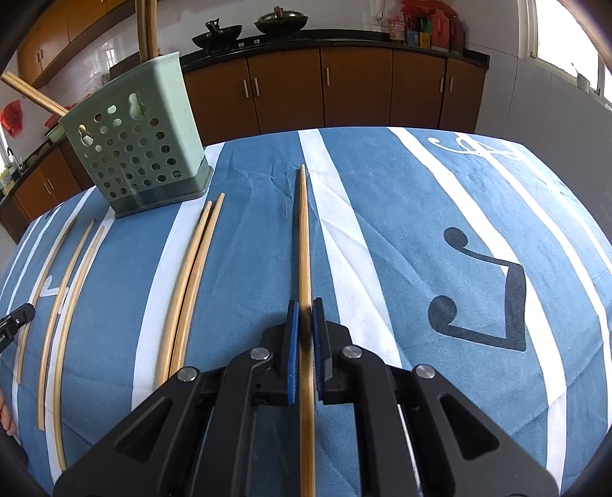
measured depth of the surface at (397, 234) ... 0.166 m
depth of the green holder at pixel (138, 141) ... 0.155 m
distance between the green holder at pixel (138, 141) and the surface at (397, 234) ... 0.233 m
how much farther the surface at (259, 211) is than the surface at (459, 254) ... 0.043 m
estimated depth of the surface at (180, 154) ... 0.178 m
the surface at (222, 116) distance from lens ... 1.126 m
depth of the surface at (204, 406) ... 0.062 m
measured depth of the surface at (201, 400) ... 0.061 m
